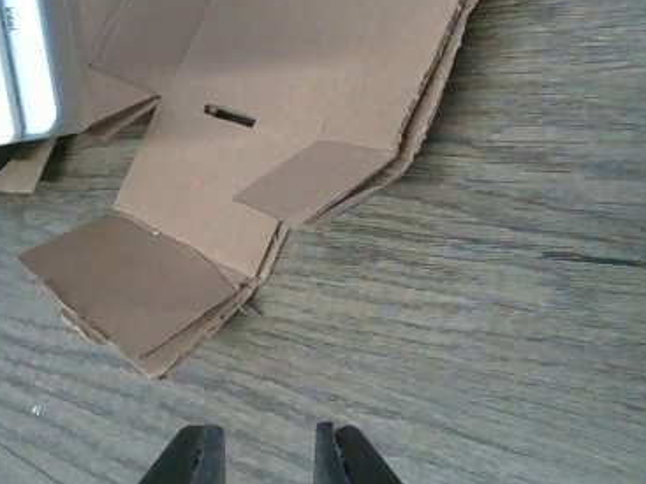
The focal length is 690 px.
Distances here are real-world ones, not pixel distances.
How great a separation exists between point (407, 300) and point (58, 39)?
0.410ft

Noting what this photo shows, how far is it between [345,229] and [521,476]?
0.093 m

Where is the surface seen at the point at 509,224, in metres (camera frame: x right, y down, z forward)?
(0.053, -0.005, 0.204)

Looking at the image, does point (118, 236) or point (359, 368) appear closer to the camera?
point (359, 368)

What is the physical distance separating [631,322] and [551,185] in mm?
43

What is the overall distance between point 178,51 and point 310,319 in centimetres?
13.4

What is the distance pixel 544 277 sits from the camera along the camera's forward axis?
0.194 metres

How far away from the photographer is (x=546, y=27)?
0.698ft

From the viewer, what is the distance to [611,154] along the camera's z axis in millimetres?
193

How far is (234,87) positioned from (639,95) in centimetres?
14.4

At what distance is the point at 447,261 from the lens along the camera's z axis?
0.692 feet

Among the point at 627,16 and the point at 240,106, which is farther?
the point at 240,106

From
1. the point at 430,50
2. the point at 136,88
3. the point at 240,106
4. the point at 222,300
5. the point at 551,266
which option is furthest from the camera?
the point at 136,88

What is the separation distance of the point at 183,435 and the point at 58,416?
0.232m

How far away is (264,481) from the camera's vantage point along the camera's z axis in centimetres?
22.6

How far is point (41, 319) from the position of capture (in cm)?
31.7

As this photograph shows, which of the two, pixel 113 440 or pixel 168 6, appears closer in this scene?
pixel 113 440

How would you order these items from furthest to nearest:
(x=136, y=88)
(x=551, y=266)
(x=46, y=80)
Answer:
(x=136, y=88) > (x=551, y=266) > (x=46, y=80)

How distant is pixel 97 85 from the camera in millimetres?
291

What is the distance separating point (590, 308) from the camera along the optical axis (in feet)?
0.609

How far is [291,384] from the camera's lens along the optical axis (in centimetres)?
23.0

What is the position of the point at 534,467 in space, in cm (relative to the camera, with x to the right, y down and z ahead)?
(5.4, 5.8, 18.3)

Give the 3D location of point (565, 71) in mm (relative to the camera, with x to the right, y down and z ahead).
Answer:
(71, -50, 206)
